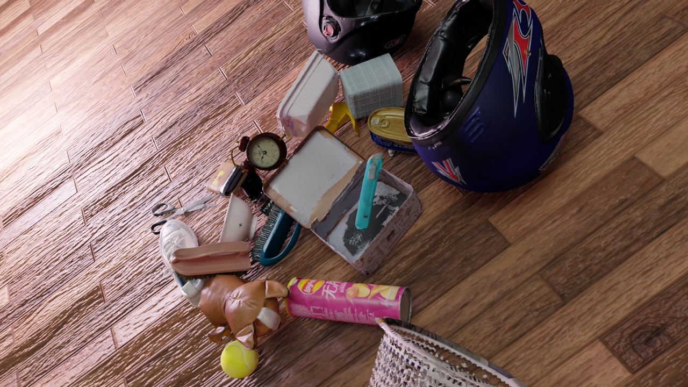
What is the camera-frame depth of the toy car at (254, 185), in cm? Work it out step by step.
Edge pixels: (246, 175), (264, 200)
Real span across the line of sight ≈ 6.7 cm
Apparent span = √((264 - 246)² + (200 - 175)²) = 31 px
Focal length ≈ 490 px
Distance from the camera = focal length · real span / apparent span = 490 · 6.7 / 31 = 105.9 cm
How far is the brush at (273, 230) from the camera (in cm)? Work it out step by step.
Edge pixels: (285, 212), (262, 265)
Real span across the line of sight ≈ 11.5 cm
Apparent span = √((285 - 262)² + (265 - 212)²) = 58 px
Distance from the camera = focal length · real span / apparent span = 490 · 11.5 / 58 = 97.2 cm
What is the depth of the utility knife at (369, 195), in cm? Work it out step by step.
Edge pixels: (377, 153), (359, 229)
Real span across the line of sight ≈ 13.8 cm
Apparent span = √((377 - 359)² + (229 - 153)²) = 78 px
Distance from the camera = focal length · real span / apparent span = 490 · 13.8 / 78 = 86.7 cm
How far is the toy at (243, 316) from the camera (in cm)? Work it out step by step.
Edge pixels: (201, 294), (288, 294)
Real span across the line of sight ≈ 15.5 cm
Apparent span = 288 - 201 = 87 px
Distance from the camera = focal length · real span / apparent span = 490 · 15.5 / 87 = 87.3 cm
